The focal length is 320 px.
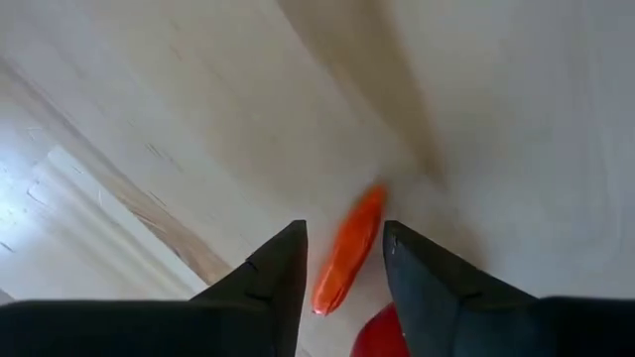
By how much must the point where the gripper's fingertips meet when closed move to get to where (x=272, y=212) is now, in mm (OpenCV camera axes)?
(-28, -7, 10)

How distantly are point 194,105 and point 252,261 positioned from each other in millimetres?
59

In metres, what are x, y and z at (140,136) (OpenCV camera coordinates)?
(-0.062, -0.016, 0.111)

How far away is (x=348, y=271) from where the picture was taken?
0.369 ft

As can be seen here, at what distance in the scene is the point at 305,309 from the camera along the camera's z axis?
139 mm

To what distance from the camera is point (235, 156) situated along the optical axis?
111 mm

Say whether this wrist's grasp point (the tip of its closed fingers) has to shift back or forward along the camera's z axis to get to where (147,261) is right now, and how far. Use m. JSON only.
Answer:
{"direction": "forward", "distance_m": 0.025}

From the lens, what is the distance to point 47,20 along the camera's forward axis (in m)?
0.10

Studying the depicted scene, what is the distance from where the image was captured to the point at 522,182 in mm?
107

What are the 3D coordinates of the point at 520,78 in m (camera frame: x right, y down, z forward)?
(0.059, -0.030, 0.093)

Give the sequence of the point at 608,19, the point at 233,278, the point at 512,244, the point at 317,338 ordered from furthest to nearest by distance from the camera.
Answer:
the point at 317,338 → the point at 512,244 → the point at 608,19 → the point at 233,278

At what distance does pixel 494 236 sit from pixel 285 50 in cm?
9.7

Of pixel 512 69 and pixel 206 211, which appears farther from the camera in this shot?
pixel 206 211

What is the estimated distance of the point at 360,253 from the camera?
11.1 cm

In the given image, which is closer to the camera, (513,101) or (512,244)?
(513,101)

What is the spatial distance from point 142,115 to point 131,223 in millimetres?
46

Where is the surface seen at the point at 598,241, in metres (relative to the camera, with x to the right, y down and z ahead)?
(0.100, 0.022, 0.114)

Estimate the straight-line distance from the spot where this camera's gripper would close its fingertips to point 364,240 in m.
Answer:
0.006

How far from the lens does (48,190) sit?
124 mm

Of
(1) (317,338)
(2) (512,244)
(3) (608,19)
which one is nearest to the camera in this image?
(3) (608,19)

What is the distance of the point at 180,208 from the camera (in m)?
0.12

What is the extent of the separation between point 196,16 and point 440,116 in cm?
7.9

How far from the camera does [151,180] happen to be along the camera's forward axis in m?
0.12

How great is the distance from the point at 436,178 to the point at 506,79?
1.41 inches

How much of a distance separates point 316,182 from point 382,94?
3.7cm

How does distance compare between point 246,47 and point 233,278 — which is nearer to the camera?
point 233,278

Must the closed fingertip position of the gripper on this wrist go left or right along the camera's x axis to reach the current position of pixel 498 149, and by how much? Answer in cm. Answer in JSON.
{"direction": "right", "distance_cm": 4.7}
